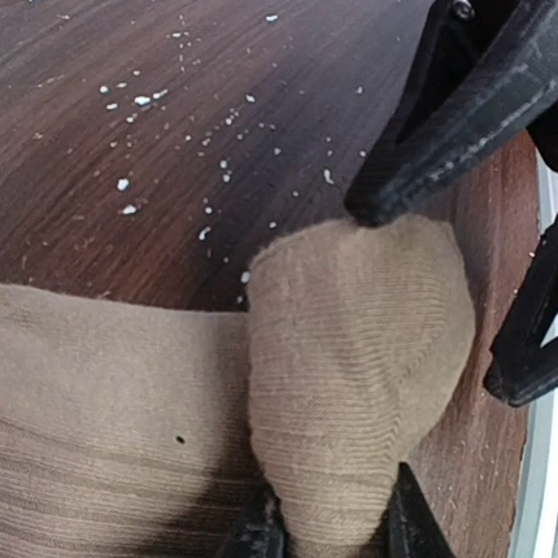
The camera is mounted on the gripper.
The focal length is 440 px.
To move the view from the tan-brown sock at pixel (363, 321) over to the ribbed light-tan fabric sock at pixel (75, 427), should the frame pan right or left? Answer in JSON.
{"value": "left"}
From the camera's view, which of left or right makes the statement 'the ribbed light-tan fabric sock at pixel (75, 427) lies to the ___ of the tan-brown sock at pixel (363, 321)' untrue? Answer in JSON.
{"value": "right"}
